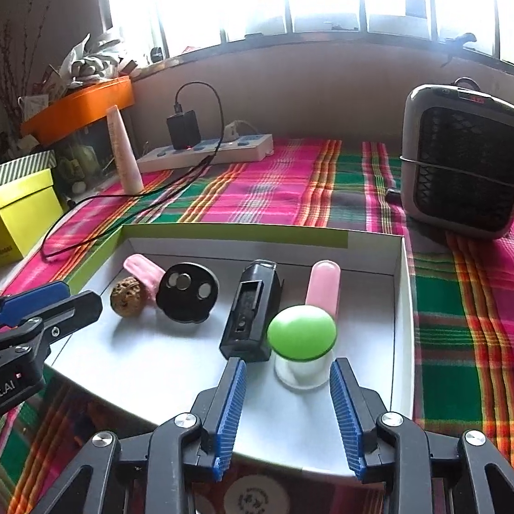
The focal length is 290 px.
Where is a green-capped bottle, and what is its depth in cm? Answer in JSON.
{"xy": [301, 342], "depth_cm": 13.0}
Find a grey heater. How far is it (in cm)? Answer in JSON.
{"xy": [467, 162], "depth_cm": 17.7}
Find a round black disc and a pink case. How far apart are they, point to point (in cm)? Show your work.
Round black disc: pixel (188, 292), depth ≈ 18.2 cm
Pink case: pixel (323, 282), depth ≈ 16.4 cm
Offset in the image plane ≈ 8.7 cm
Depth offset = 18.2 - 16.4 = 1.8 cm
Total distance = sqrt(offset in the image plane^2 + depth offset^2) = sqrt(8.7^2 + 1.8^2) = 8.9 cm
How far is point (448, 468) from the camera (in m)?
0.062
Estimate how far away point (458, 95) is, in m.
0.150
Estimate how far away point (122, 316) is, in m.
0.187
